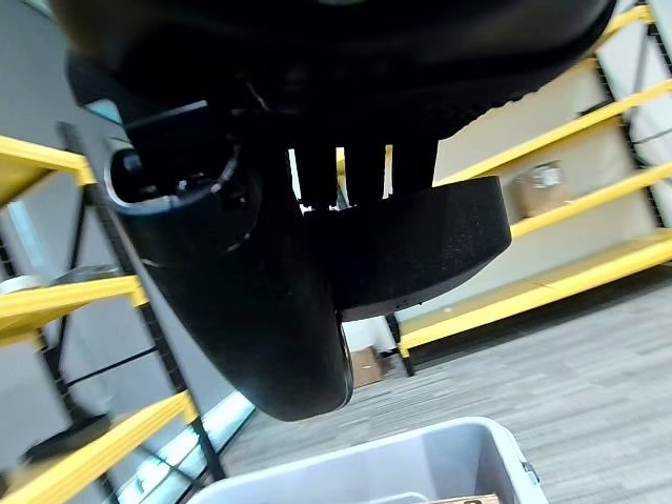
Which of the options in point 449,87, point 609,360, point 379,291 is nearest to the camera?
point 449,87

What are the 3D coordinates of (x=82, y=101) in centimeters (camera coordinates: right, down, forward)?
(-4.9, -2.9, 6.2)

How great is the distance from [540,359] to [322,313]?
1558 millimetres

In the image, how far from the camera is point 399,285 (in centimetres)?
8.9

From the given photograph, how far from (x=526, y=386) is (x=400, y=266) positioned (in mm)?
1374

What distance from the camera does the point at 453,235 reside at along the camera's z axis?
9.5cm

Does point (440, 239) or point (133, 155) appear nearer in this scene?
point (133, 155)

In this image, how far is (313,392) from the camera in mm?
92

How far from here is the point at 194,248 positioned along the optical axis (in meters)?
0.063

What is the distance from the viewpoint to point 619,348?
1.167m

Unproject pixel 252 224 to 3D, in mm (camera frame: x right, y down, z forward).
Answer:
(-16, -5, 63)

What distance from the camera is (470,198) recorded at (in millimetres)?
98

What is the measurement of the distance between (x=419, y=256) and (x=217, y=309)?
0.182 feet

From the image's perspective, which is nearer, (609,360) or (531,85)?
(531,85)

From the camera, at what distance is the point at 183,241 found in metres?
0.062

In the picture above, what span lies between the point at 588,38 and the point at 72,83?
0.339 ft

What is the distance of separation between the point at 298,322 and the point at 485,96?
0.064 m

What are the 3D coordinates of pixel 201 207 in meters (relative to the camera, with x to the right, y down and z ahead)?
(-0.025, -0.008, 0.059)

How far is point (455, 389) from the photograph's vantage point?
4.419 ft

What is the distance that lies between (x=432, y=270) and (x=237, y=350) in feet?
0.189

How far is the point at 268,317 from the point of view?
0.076m

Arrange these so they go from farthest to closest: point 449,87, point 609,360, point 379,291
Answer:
point 609,360 > point 379,291 > point 449,87
